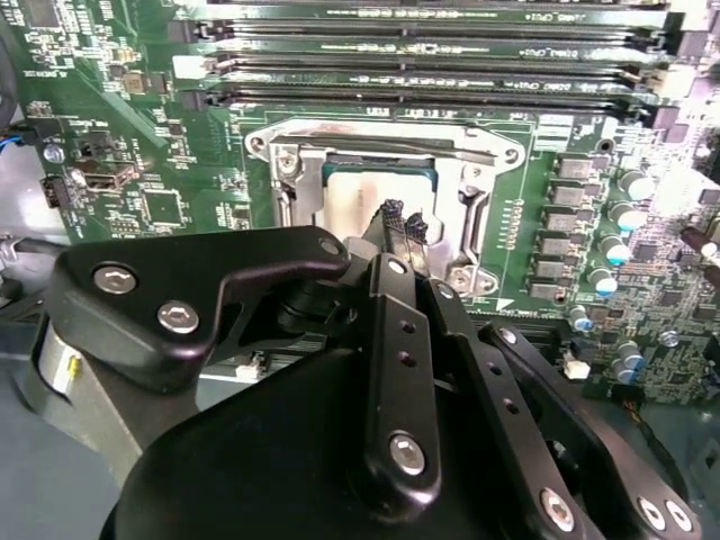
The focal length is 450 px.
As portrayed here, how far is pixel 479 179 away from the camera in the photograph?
16.2cm

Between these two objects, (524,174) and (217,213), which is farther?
(217,213)

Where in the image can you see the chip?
[362, 196]

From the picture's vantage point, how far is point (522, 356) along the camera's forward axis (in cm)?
11.2

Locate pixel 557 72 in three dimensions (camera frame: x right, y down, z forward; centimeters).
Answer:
(6.4, -6.3, 14.3)

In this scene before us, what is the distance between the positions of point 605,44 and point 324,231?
0.348 feet

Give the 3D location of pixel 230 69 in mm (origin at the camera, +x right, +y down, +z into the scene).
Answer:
(-44, -68, 151)

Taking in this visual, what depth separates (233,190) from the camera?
7.15 inches

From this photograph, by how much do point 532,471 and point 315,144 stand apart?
0.129m

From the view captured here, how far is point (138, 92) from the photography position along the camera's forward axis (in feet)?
0.536

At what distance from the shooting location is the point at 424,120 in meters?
0.157

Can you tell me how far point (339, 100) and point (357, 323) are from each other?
88mm

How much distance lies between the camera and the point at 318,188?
16.8 cm

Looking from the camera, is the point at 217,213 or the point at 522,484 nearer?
the point at 522,484

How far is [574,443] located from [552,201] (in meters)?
0.095

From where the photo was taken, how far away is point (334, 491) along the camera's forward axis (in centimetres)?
6.1

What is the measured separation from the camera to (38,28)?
158 mm

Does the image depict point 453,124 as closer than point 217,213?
Yes
